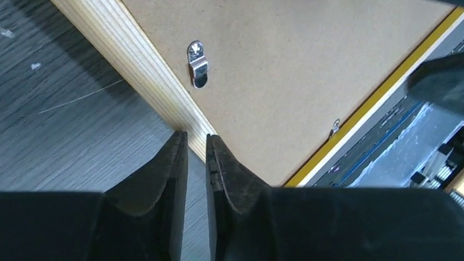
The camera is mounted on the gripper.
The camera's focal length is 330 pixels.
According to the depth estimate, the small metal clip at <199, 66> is 148 millimeters from the camera.
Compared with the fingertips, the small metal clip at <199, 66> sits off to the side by 2 millimeters right.
